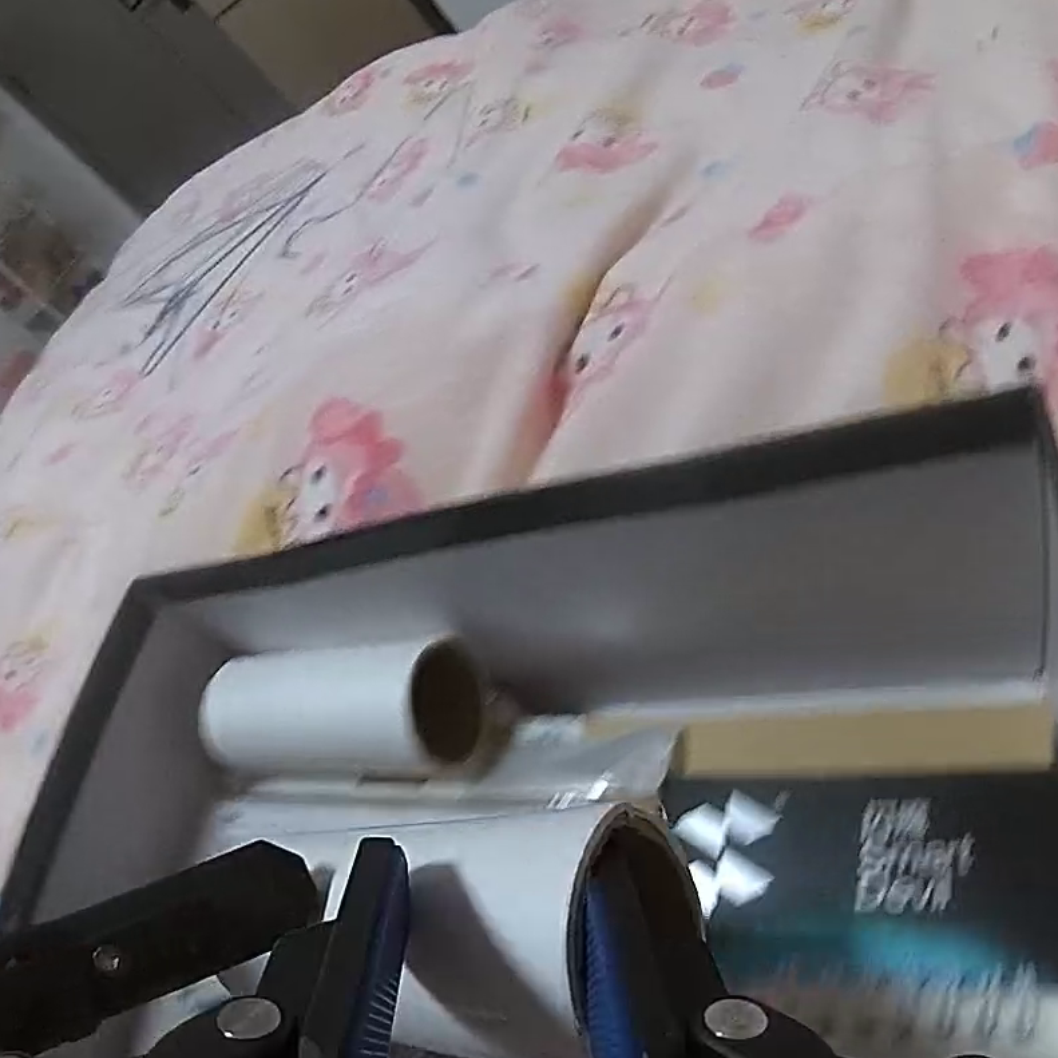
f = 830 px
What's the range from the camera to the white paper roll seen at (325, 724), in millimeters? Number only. 258
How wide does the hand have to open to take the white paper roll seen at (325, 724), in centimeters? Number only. 4.4
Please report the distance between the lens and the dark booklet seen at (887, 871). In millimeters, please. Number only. 159
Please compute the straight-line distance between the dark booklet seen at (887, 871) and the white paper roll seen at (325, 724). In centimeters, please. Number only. 17.1
